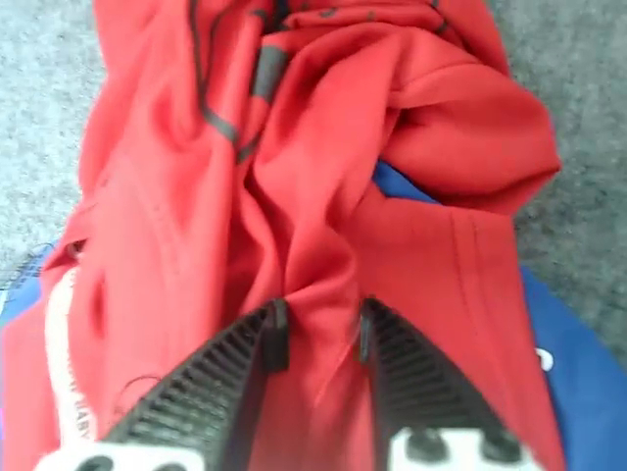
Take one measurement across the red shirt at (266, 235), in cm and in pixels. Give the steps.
True size ≈ 15.7 cm
Edge pixels: (64, 235), (513, 235)
Size in the image = 513 − 64 = 449 px
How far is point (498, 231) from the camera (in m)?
0.129
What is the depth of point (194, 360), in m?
0.102
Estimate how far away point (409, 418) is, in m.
0.084
